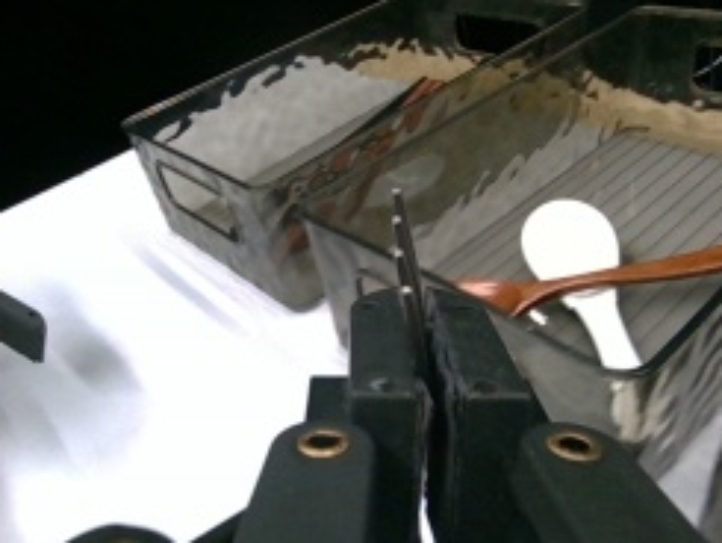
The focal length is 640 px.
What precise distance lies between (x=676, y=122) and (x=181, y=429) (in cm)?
33.4

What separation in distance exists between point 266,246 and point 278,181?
0.122 feet

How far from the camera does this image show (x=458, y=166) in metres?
0.326

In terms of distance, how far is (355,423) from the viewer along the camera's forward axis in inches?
2.95

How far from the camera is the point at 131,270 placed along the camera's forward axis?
0.401m

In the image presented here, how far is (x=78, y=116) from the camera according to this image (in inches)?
30.34

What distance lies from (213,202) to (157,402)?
13.5 cm

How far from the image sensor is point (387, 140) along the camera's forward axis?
325 millimetres

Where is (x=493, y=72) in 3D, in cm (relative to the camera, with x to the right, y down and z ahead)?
(7.4, -11.0, 36.2)

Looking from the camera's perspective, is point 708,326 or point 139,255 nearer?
point 708,326

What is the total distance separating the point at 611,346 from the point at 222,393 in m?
0.173

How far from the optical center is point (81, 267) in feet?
1.360

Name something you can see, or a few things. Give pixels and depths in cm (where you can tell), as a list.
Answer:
- white bowl [570, 249]: 30.5 cm
- tines [402, 272]
- brown handle [623, 275]: 28.2 cm

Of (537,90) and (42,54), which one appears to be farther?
(42,54)

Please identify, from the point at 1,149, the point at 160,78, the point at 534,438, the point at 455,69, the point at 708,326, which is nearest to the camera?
the point at 534,438

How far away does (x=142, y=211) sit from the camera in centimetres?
45.8

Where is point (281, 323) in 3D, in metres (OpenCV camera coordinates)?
(-0.042, 0.027, 0.331)

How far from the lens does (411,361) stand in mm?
83
